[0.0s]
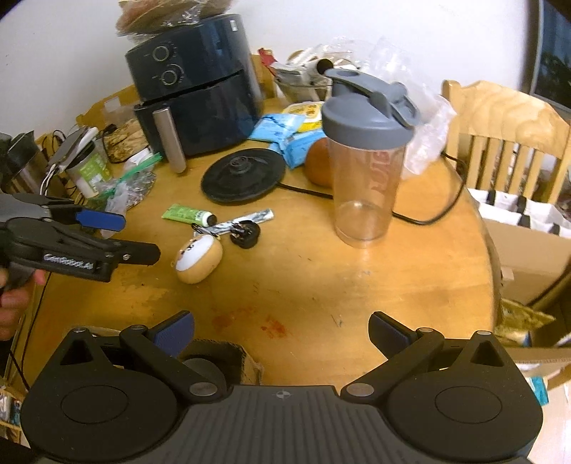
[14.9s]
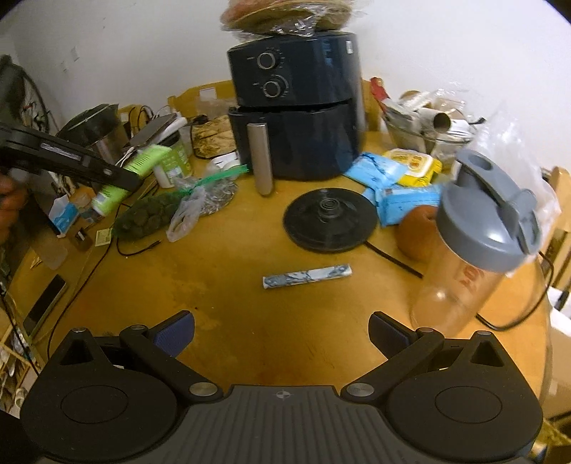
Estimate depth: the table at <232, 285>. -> 0.375 meters
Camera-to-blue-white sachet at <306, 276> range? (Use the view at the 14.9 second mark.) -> 0.355 meters
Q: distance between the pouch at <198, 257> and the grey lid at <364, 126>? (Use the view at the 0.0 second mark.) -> 0.231 meters
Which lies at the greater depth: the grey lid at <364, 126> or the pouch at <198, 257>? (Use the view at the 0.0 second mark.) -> the pouch
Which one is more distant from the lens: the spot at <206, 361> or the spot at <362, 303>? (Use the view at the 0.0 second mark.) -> the spot at <362, 303>
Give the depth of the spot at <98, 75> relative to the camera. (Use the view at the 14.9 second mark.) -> 0.936 meters
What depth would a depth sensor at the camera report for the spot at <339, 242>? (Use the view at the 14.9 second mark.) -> 0.378 meters
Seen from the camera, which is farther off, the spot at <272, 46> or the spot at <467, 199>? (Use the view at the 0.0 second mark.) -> the spot at <272, 46>
